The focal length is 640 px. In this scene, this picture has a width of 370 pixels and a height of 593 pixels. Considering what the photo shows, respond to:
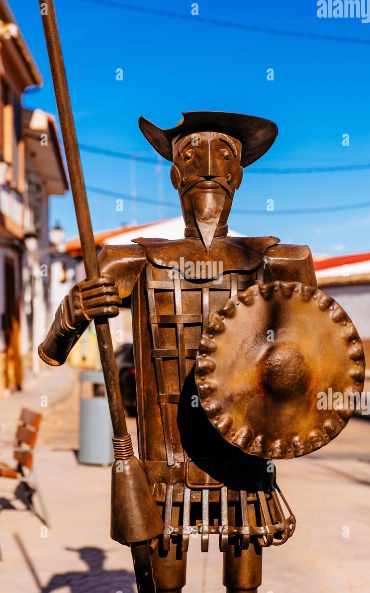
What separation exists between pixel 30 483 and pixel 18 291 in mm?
10585

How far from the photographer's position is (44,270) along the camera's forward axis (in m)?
13.7

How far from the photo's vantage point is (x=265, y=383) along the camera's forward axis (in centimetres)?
223

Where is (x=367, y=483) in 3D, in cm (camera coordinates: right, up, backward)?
(195, -200, -677)

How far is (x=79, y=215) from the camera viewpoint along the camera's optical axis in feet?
6.75

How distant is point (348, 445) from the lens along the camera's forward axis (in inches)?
361

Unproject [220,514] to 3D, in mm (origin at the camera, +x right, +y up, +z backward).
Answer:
(136, -837, -2434)

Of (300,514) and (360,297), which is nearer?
(300,514)

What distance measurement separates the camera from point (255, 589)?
8.55 ft

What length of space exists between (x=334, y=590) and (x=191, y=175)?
9.46 ft

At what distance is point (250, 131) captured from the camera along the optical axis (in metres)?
2.78

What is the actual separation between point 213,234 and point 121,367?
9.35 m

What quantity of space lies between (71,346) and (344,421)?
43.1 inches

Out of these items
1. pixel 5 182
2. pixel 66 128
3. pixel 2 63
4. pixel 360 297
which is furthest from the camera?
pixel 360 297

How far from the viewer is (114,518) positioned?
2182 millimetres

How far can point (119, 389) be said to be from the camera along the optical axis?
219 centimetres

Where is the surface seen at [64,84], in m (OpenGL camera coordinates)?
(-0.38, 0.66, -1.99)

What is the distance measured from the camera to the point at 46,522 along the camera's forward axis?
533 centimetres

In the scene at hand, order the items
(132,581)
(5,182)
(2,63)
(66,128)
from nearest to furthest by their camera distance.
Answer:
(66,128) < (132,581) < (5,182) < (2,63)

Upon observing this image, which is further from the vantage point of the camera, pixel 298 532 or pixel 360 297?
pixel 360 297

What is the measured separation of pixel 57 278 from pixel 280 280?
27413 millimetres

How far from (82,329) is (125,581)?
249 centimetres

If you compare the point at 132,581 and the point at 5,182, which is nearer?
the point at 132,581
